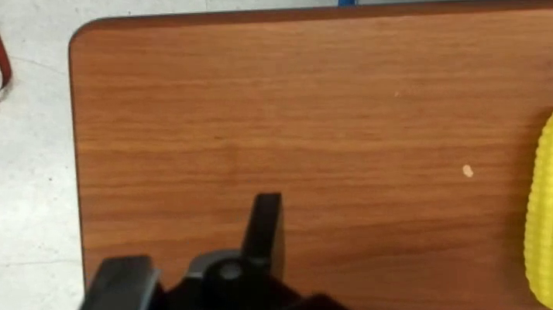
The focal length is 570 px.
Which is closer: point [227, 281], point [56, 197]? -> Point [227, 281].
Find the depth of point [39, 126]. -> 113.7 cm.
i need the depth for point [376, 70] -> 26.4 cm.
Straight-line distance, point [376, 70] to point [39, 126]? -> 100.3 cm.
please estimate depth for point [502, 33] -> 25.9 cm.
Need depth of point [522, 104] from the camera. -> 26.0 cm.
